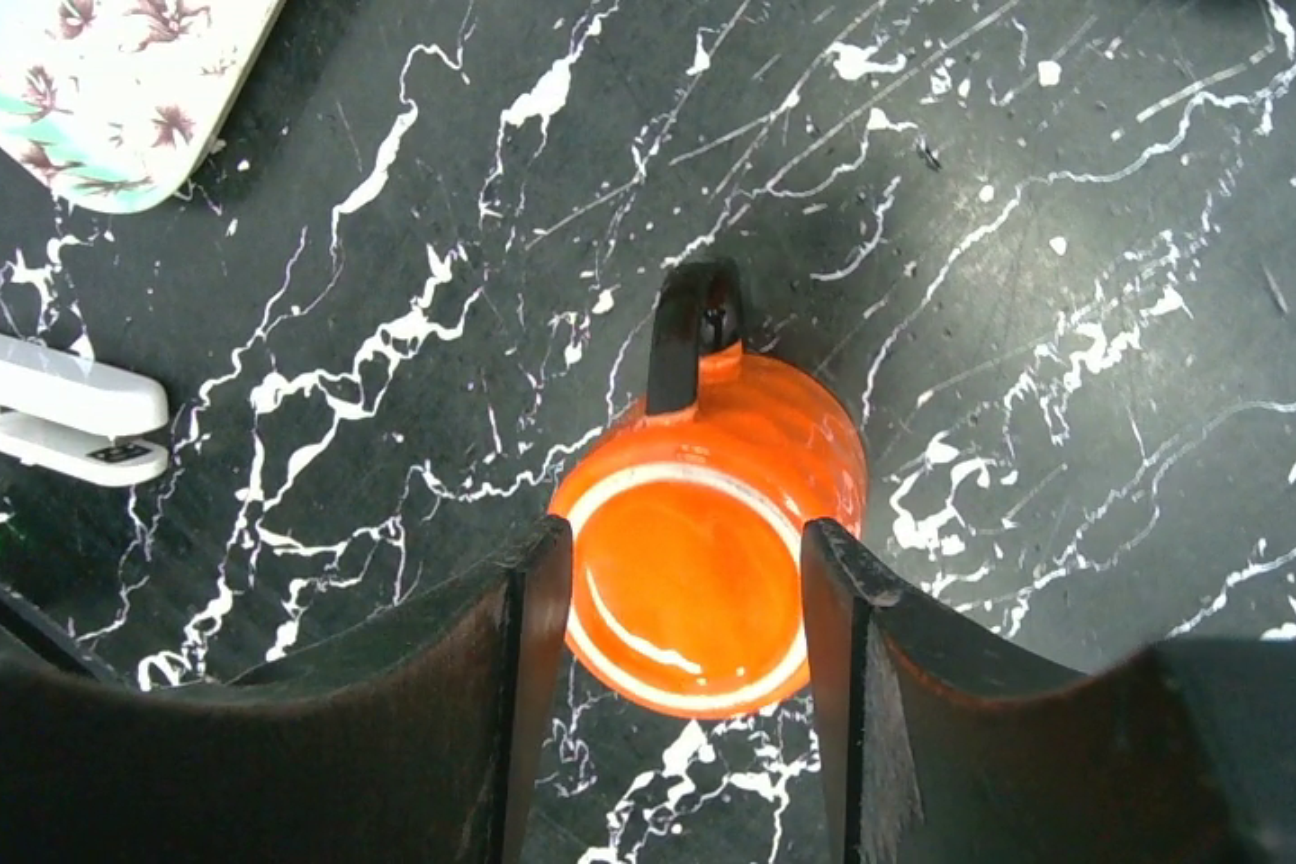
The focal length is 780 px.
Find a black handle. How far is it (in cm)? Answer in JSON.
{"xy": [697, 319], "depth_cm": 20.5}
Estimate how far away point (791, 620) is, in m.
0.195
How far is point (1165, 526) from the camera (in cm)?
25.3
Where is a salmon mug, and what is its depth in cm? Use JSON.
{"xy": [729, 459], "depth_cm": 18.7}
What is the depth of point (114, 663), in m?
0.371
